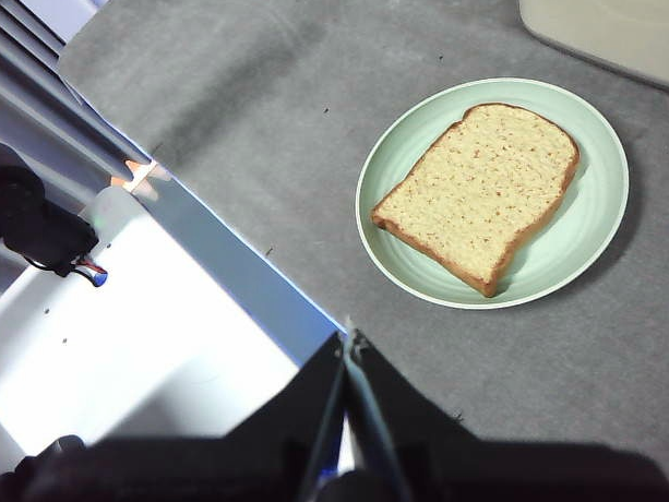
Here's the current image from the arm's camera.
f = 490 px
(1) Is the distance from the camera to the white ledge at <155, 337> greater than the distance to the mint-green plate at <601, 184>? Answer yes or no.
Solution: Yes
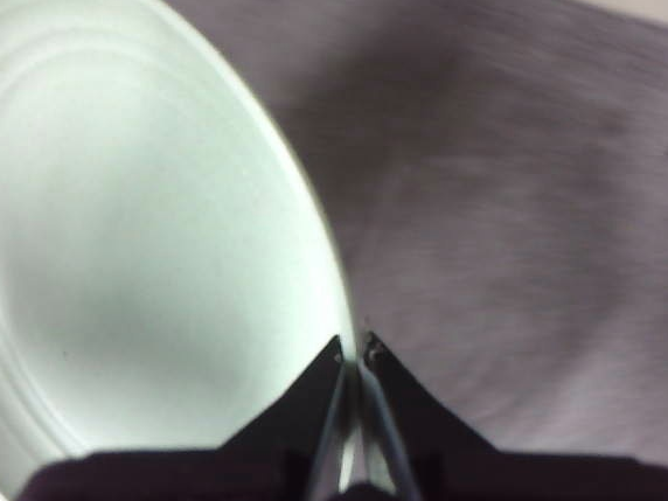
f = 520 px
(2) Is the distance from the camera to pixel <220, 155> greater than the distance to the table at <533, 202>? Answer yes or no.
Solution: No
